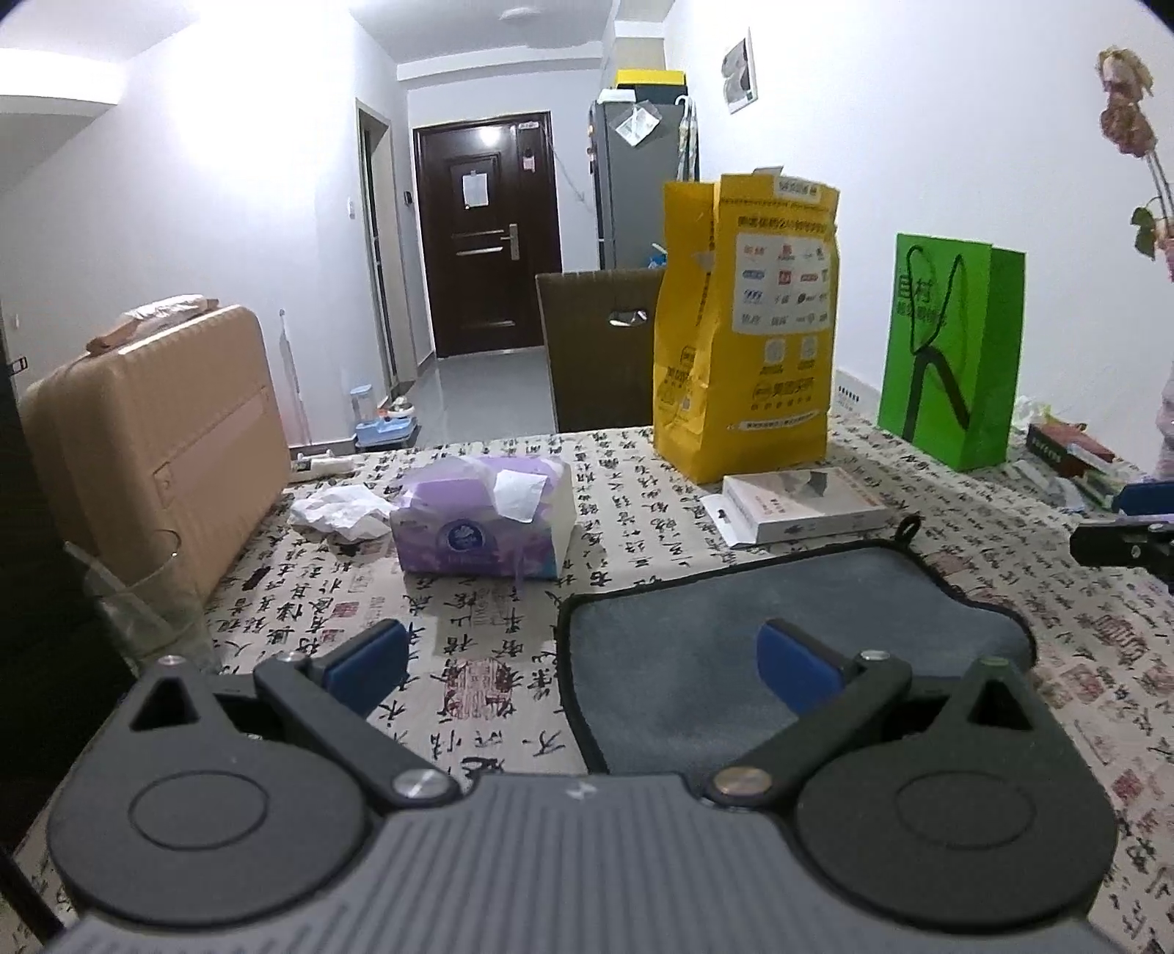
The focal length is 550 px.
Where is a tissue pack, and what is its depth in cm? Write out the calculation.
Position in the image: (462, 514)
Opposite edges: (482, 456), (482, 574)
Size in the image = 574 - 456 = 118 px
Real size ≈ 9.2 cm
Distance = focal length * real size / size in the image = 550 * 9.2 / 118 = 42.9 cm
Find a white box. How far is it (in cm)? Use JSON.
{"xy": [805, 501], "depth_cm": 46.2}
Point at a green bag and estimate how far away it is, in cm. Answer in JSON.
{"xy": [952, 369], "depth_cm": 52.9}
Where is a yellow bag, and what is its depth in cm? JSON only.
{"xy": [752, 279], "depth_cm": 45.4}
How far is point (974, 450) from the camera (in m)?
0.531
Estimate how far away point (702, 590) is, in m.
0.380
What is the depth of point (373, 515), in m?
0.481
